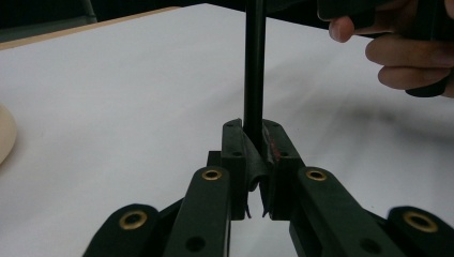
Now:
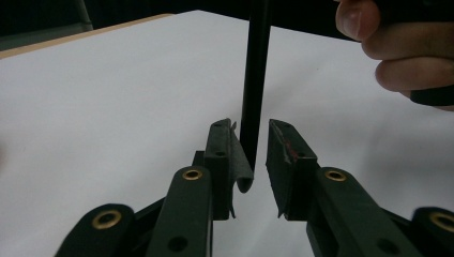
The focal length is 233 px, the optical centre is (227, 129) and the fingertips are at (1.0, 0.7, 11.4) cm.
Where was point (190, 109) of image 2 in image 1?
[198, 101]
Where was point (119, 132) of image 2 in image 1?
[131, 121]
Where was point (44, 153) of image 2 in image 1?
[61, 139]
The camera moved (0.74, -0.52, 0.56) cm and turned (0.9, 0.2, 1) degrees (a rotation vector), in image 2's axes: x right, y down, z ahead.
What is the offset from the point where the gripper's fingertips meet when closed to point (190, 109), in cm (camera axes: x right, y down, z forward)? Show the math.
Same point in image 1: (198, 101)
Lens distortion: small
With the camera's turn undone = (198, 101) rotated by (-0.9, -0.2, -1) degrees = (197, 105)
Parallax in x = 197 - 190 = 7 px, too small to triangulate
Estimated depth ≈ 23.0 cm
Right of the camera = (x - centre x) × depth / focal length = (190 - 227) × 23.0 / 233 = -3.7 cm
Down from the camera = (y - centre y) × depth / focal length = (109 - 129) × 23.0 / 233 = -2.0 cm
From the fingertips = (right, down, depth) - fingertips = (-3.7, -2.0, 23.0) - (1.0, 0.7, 11.4) = (-4.7, -2.7, 11.6) cm
Between the fingers? no
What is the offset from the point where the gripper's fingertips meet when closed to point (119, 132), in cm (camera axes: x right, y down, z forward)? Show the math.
Same point in image 1: (131, 121)
Lens distortion: small
With the camera's turn undone = (131, 121) rotated by (-0.9, -0.2, -1) degrees = (130, 126)
Parallax in x = 130 - 119 = 11 px
Pixels from centre = 130 - 227 = -97 px
Depth = (focal length × move right - pixels from centre × move ahead) / parallax = (233 × 0.74 - (-97) × 0.56) / 11 = (172.42 - (-54.32)) / 11 = 226.74 / 11 = 20.6 cm
Right of the camera = (x - centre x) × depth / focal length = (119 - 227) × 20.6 / 233 = -9.5 cm
Down from the camera = (y - centre y) × depth / focal length = (132 - 129) × 20.6 / 233 = 0.3 cm
From the fingertips = (right, down, depth) - fingertips = (-9.5, 0.3, 20.6) - (1.0, 0.7, 11.4) = (-10.5, -0.4, 9.2) cm
Between the fingers? no
